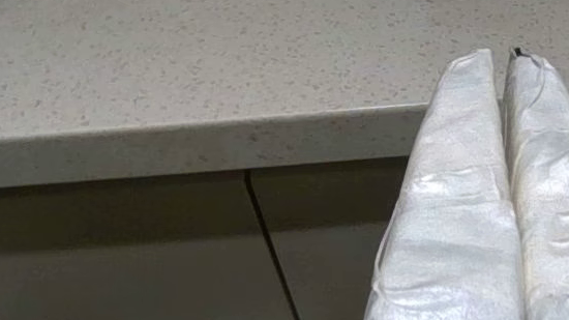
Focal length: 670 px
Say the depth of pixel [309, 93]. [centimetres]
33.6 centimetres.
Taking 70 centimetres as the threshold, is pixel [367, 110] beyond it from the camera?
No.
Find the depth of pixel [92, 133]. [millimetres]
346 millimetres.
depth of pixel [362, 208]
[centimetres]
37.7 centimetres.
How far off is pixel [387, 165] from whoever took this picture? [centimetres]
34.5 centimetres.
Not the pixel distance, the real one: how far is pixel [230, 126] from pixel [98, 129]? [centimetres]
6.3 centimetres.
